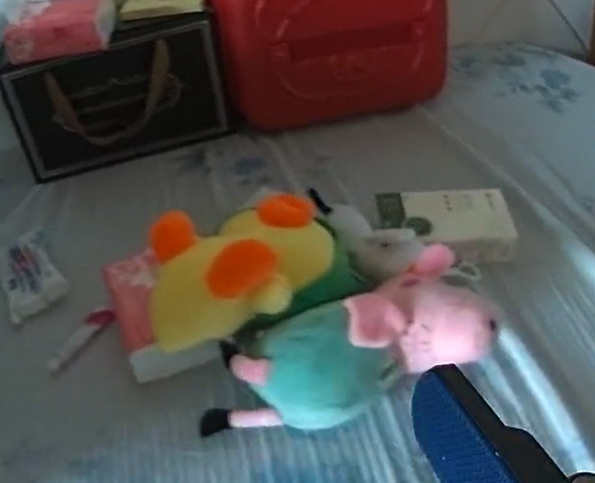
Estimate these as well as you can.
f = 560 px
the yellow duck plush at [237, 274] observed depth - 40 centimetres
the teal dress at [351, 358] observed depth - 40 centimetres
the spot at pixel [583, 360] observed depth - 46 centimetres
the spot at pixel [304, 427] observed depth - 42 centimetres
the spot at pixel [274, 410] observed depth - 42 centimetres
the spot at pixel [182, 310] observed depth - 41 centimetres
